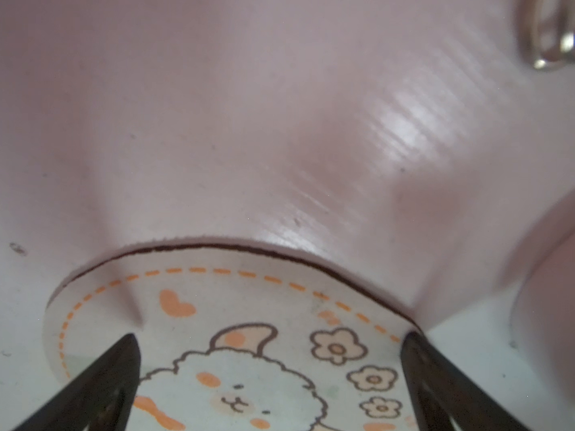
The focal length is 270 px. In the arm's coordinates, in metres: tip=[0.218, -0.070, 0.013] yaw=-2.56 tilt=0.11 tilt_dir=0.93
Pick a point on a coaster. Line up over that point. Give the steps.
Coaster: pixel (271, 349)
Spot straight below the gripper: (279, 337)
Offset right in the image ≈ -0.003 m
Offset up in the image ≈ -0.008 m
Image right, in the arm's axes = (cos(yaw), sin(yaw)) = (cos(-2.56), sin(-2.56)) = (-0.836, -0.549)
Image up, in the arm's axes = (-sin(yaw), cos(yaw)) = (0.549, -0.836)
Move = offset right × image right + offset up × image up = -0.003 × (-0.836, -0.549) + (-0.008) × (0.549, -0.836) = (-0.002, 0.008) m
Target = tip + move = (0.218, -0.070) + (-0.002, 0.008) = (0.216, -0.062) m
Length of the move = √((-0.002)² + 0.008²) = 0.008 m
Lined up before the move (within 0.02 m)? 0.008 < 0.02, so yes
